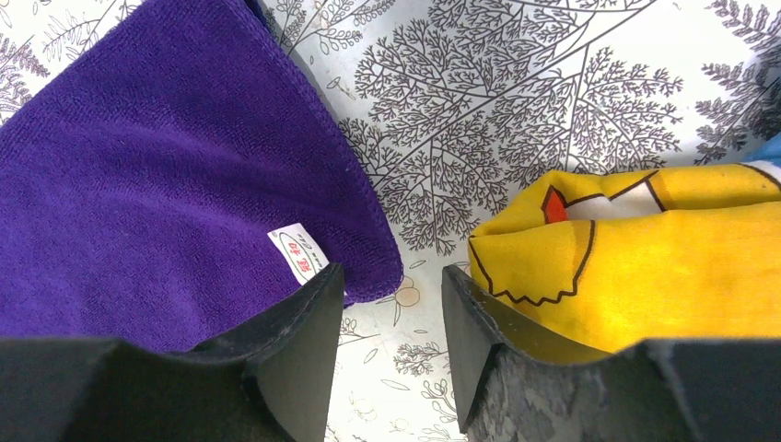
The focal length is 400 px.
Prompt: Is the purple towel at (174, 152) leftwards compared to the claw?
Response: Yep.

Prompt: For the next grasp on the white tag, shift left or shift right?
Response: left

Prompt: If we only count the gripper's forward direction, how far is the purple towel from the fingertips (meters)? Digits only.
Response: 0.043

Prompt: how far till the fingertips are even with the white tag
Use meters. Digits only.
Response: 0.011

